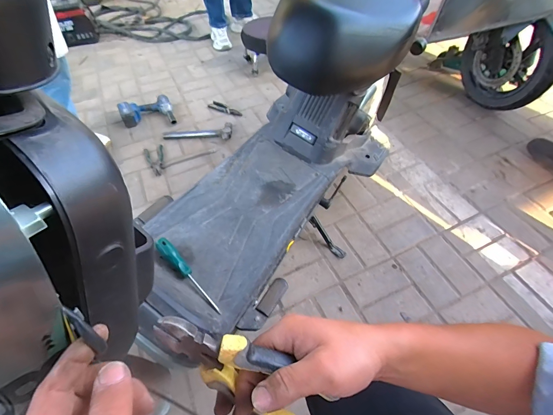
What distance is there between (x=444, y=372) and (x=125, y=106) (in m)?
1.506

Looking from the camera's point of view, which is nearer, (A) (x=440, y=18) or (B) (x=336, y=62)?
(B) (x=336, y=62)

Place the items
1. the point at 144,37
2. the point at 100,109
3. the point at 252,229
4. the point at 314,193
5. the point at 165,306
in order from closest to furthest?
the point at 165,306 < the point at 252,229 < the point at 314,193 < the point at 100,109 < the point at 144,37

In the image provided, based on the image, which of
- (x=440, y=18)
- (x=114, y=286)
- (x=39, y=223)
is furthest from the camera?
(x=440, y=18)

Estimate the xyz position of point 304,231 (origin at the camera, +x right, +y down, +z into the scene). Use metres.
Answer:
(0.098, 0.084, 1.015)

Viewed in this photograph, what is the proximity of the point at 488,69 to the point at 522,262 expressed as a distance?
787 millimetres

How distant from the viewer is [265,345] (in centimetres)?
23.6

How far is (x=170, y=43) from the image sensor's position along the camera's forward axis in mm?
1831

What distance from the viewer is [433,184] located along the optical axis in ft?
3.602

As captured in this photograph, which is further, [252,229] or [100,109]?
[100,109]

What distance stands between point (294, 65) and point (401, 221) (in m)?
0.721

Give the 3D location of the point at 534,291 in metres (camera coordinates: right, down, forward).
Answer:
(0.755, 0.245, 0.851)

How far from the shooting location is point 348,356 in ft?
0.723

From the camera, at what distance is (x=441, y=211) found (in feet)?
3.381

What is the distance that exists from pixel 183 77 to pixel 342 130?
4.053 feet

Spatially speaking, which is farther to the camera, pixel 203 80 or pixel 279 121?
pixel 203 80

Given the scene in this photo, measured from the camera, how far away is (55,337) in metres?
0.182

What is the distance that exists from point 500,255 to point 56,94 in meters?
1.625

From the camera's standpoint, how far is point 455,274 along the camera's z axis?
89.6 centimetres

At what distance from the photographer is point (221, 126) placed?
1.341m

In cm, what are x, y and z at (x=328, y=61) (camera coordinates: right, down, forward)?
(8.8, -24.8, 49.2)

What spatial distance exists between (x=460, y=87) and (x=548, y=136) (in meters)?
0.453

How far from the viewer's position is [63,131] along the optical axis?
164 mm
